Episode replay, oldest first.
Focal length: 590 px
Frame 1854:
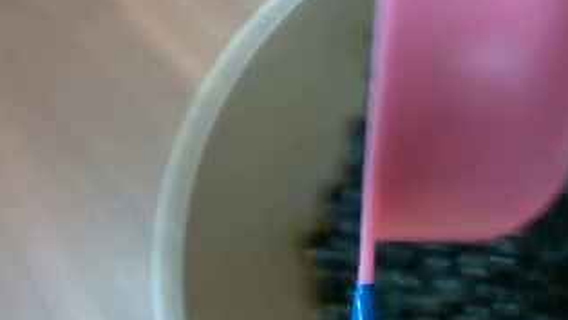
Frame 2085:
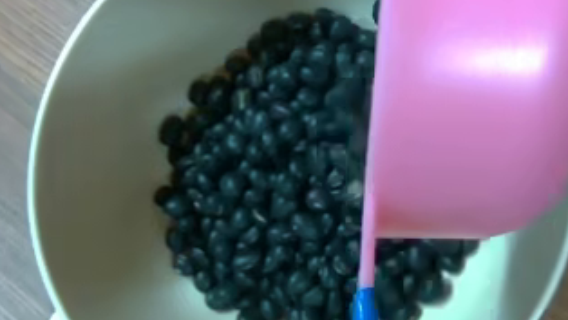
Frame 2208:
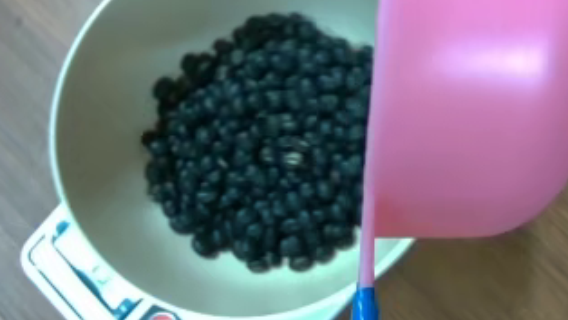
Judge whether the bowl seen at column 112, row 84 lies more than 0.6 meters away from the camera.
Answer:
No.
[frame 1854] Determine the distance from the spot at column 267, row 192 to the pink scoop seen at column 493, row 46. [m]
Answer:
0.128 meters.
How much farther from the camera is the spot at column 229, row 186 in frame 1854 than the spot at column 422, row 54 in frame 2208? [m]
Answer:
0.109 meters.
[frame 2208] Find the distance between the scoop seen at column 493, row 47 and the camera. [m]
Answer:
0.087 meters.
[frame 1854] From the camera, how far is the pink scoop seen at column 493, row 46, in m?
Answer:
0.086 meters.
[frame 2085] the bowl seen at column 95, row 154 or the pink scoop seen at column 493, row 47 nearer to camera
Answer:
The pink scoop.
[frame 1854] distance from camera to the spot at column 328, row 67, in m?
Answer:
0.199 meters.
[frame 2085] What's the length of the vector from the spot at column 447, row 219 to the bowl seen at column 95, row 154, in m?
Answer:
0.151 meters.
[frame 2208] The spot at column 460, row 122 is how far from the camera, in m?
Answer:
0.090 meters.
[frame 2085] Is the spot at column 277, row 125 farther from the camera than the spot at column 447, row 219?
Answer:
Yes.
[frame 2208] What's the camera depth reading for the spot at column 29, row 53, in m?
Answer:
0.393 meters.
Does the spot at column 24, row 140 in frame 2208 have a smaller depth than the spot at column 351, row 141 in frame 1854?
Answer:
No.
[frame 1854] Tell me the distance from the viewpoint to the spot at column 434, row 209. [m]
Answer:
0.095 meters.
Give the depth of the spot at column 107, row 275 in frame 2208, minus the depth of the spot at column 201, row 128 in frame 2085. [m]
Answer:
0.089 meters.
